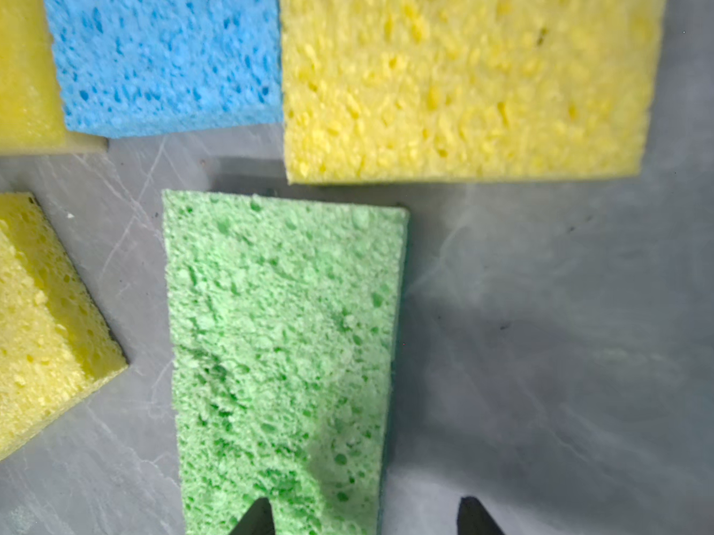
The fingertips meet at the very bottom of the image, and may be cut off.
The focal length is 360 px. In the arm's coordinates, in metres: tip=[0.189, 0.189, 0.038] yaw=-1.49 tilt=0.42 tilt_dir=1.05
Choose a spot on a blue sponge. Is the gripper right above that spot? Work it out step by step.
Blue sponge: at (161, 65)
Where the gripper would land: (370, 496)
Error right in the picture ≈ -0.059 m
Error up in the picture ≈ 0.108 m
Picture right, in the arm's axes = (cos(yaw), sin(yaw)) = (cos(-1.49), sin(-1.49)) = (0.081, -0.997)
Picture up, in the arm's axes = (-sin(yaw), cos(yaw)) = (0.997, 0.081)
Move = error right * picture right + error up * picture up = -0.059 * (0.081, -0.997) + 0.108 * (0.997, 0.081) = (0.103, 0.068) m
Target = tip + move = (0.189, 0.189) + (0.103, 0.068) = (0.292, 0.257) m
Distance to move = sqrt(0.103^2 + 0.068^2) = 0.123 m
Lined up (within 0.02 m)? 0.123 >= 0.02, so no
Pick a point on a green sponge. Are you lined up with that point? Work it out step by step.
Green sponge: at (282, 272)
Where the gripper would land: (370, 496)
Error right in the picture ≈ -0.024 m
Error up in the picture ≈ 0.057 m
Picture right, in the arm's axes = (cos(yaw), sin(yaw)) = (cos(-1.49), sin(-1.49)) = (0.081, -0.997)
Picture up, in the arm's axes = (-sin(yaw), cos(yaw)) = (0.997, 0.081)
Move = error right * picture right + error up * picture up = -0.024 * (0.081, -0.997) + 0.057 * (0.997, 0.081) = (0.055, 0.029) m
Target = tip + move = (0.189, 0.189) + (0.055, 0.029) = (0.244, 0.218) m
Distance to move = sqrt(0.055^2 + 0.029^2) = 0.062 m
Lined up (within 0.02 m)? 0.062 >= 0.02, so no
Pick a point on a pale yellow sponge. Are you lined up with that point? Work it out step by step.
Pale yellow sponge: at (4, 348)
Where the gripper would land: (370, 496)
Error right in the picture ≈ -0.156 m
Error up in the picture ≈ 0.023 m
Picture right, in the arm's axes = (cos(yaw), sin(yaw)) = (cos(-1.49), sin(-1.49)) = (0.081, -0.997)
Picture up, in the arm's axes = (-sin(yaw), cos(yaw)) = (0.997, 0.081)
Move = error right * picture right + error up * picture up = -0.156 * (0.081, -0.997) + 0.023 * (0.997, 0.081) = (0.010, 0.157) m
Target = tip + move = (0.189, 0.189) + (0.010, 0.157) = (0.199, 0.346) m
Distance to move = sqrt(0.010^2 + 0.157^2) = 0.157 m
Lined up (within 0.02 m)? 0.157 >= 0.02, so no
